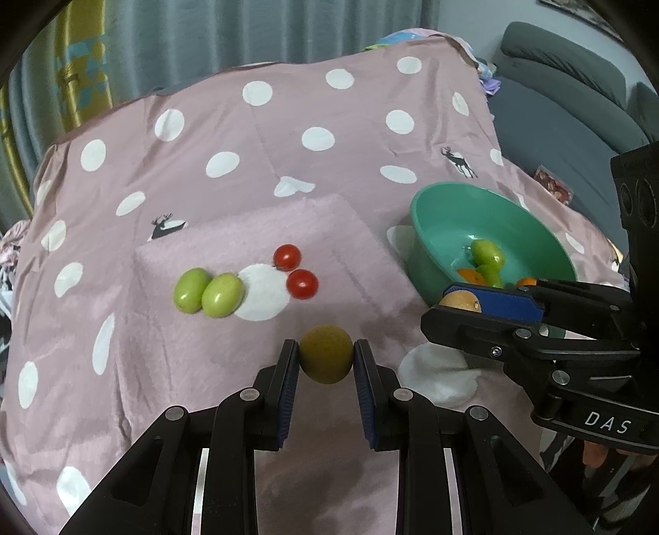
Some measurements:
Input: How much further from the lens than the round yellow-brown fruit at (326, 354) is the pink spotted cloth at (288, 124)?
Output: ~35 cm
Input: Is the surface at (327, 377) less than 5 cm away from where the picture was taken?
Output: no
Input: Compute the depth of the surface at (486, 338) in camera coordinates.
Output: ~9 cm
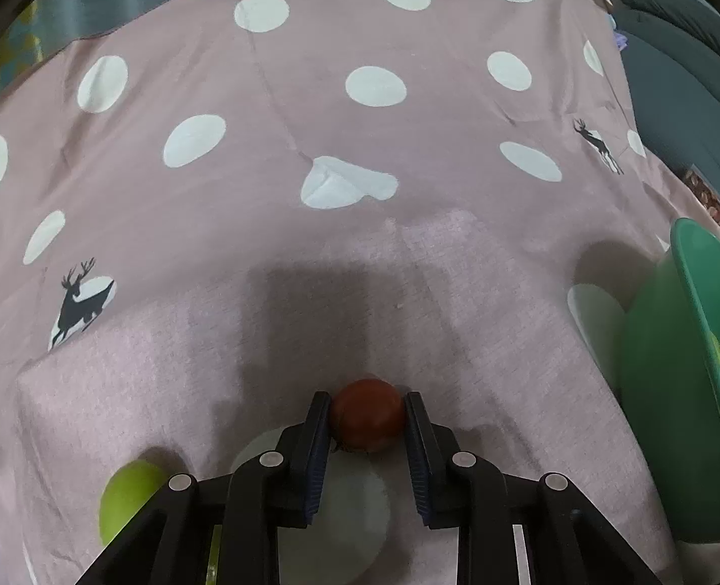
Input: How much further from the lens than the surface at (453, 259) is the pink dotted cloth at (321, 129)?
Output: ~12 cm
Input: Is the red tomato at (369, 420) less than 5 cm away from where the picture was taken?
Output: no
Input: Compute the depth of the surface at (617, 220) in camera coordinates.
Output: ~22 cm
